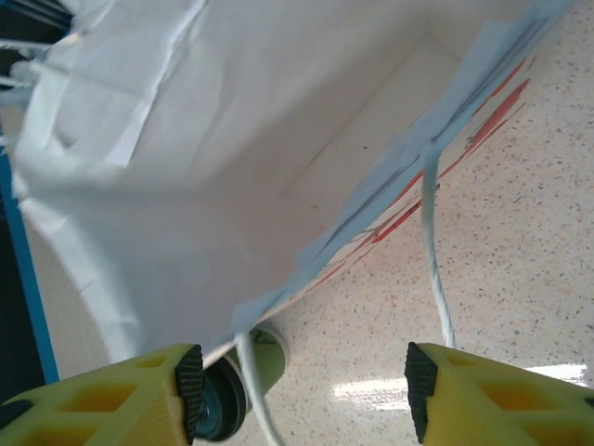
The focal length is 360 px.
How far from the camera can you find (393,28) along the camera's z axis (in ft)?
1.072

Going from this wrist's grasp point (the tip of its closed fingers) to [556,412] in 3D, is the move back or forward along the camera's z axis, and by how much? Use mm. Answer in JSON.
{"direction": "back", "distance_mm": 34}

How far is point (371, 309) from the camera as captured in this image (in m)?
0.366

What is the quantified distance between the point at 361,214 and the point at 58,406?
0.078 meters

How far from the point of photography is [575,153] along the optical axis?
0.905 feet

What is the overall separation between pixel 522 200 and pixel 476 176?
0.134 feet

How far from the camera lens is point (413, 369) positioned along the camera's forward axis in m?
0.088

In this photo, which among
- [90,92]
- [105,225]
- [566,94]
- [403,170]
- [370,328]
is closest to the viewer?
[403,170]

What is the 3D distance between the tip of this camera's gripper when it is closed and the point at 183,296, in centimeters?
12.3

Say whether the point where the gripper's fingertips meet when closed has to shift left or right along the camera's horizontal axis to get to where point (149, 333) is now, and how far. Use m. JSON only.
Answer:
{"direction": "left", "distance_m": 0.071}

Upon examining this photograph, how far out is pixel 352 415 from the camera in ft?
1.263

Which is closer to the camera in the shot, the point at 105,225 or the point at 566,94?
the point at 105,225

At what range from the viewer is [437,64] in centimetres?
31.8

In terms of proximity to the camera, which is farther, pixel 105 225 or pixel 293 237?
pixel 293 237

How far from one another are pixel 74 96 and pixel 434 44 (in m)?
0.289

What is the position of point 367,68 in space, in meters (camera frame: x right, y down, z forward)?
(0.066, -0.153, 0.349)

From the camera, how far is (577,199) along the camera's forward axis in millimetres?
277

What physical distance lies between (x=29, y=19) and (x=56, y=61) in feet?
1.867

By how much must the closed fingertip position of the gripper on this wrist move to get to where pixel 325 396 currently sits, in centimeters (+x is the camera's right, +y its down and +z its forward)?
(2.8, 15.2, 30.6)

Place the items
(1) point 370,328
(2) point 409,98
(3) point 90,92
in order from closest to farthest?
(3) point 90,92 → (2) point 409,98 → (1) point 370,328

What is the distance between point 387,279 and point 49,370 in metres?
0.700

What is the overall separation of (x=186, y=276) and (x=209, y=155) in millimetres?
89

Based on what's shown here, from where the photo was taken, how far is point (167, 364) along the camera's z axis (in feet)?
0.253

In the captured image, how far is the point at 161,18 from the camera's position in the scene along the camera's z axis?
0.538 feet

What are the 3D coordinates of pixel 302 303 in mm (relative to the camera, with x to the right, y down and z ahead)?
(4, 85, 404)

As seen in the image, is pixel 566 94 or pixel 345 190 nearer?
pixel 566 94

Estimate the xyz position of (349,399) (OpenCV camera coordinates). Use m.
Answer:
(0.054, 0.183, 0.385)
